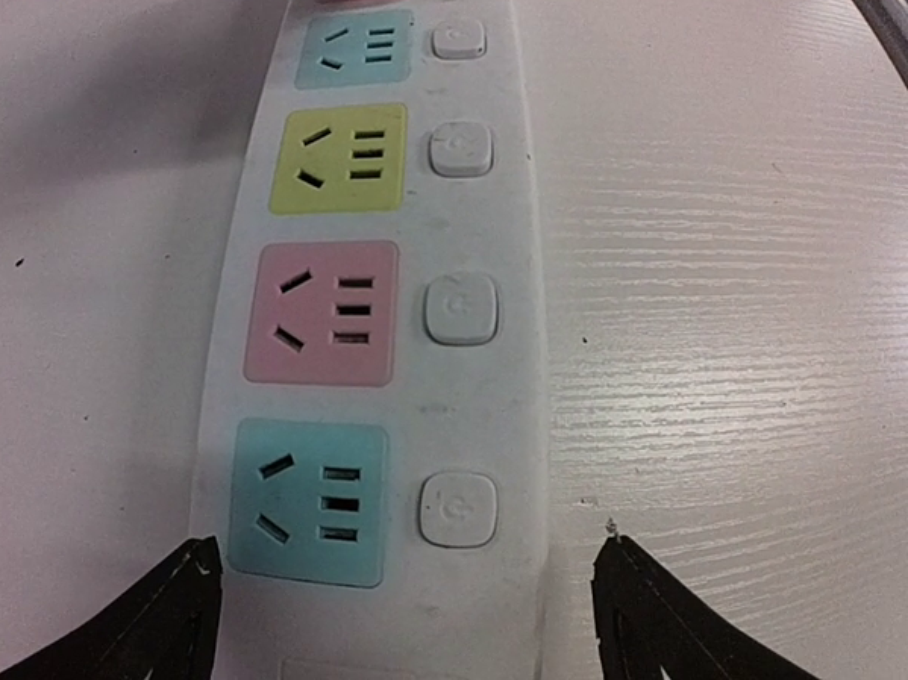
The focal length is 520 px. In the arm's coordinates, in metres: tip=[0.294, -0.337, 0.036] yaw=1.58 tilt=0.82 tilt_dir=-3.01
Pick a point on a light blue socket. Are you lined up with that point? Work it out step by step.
Light blue socket: at (299, 527)
Where the gripper would land if lowered straight down: (406, 573)
Offset right in the image ≈ -0.023 m
Offset up in the image ≈ 0.008 m
Image right, in the arm's axes = (cos(yaw), sin(yaw)) = (cos(1.58), sin(1.58)) = (-0.009, 1.000)
Image up, in the arm's axes = (-sin(yaw), cos(yaw)) = (-1.000, -0.009)
Move = offset right * image right + offset up * image up = -0.023 * (-0.009, 1.000) + 0.008 * (-1.000, -0.009) = (-0.008, -0.023) m
New position = tip + move = (0.294, -0.337) + (-0.008, -0.023) = (0.286, -0.360) m
Length of the move = sqrt((-0.008)^2 + (-0.023)^2) = 0.024 m
Lined up (within 0.02 m)? 0.024 >= 0.02, so no
